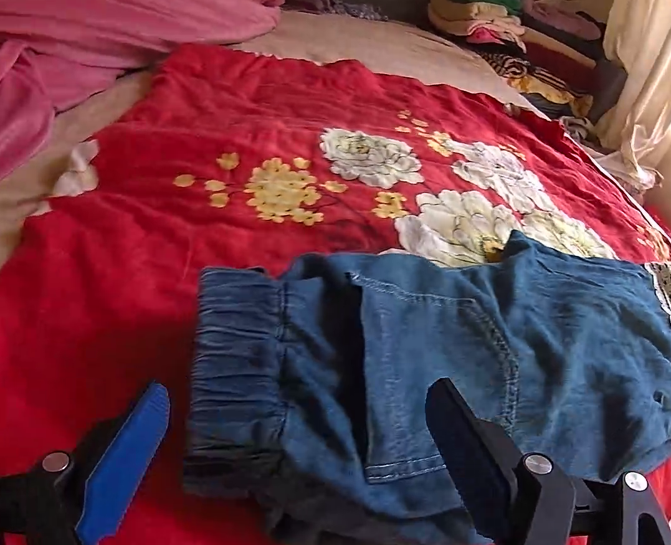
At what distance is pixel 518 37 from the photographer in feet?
4.76

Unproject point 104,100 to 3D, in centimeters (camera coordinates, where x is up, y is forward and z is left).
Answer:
(26.3, 45.6, 33.5)

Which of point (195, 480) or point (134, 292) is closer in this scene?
point (195, 480)

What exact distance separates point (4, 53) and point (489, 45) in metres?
1.83

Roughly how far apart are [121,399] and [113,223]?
14.6cm

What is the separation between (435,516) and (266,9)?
1169 millimetres

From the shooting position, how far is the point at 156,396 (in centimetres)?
9.7

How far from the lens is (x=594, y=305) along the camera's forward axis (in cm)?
26.3

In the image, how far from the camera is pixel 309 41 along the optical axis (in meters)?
0.90

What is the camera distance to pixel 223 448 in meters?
0.12

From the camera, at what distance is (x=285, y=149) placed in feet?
1.16

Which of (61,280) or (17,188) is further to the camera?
(17,188)

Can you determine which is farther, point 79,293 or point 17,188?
point 17,188

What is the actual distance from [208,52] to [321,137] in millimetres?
356

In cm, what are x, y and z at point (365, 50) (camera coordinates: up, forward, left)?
(61.3, 93.4, -9.6)

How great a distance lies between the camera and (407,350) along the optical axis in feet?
0.56

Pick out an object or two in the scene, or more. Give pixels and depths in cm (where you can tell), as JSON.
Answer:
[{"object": "elastic waistband", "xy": [232, 362], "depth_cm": 14.5}, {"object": "curtain", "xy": [670, 15]}, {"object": "red flowered blanket", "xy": [146, 238], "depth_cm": 25.2}]

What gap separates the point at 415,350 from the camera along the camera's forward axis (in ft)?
0.56
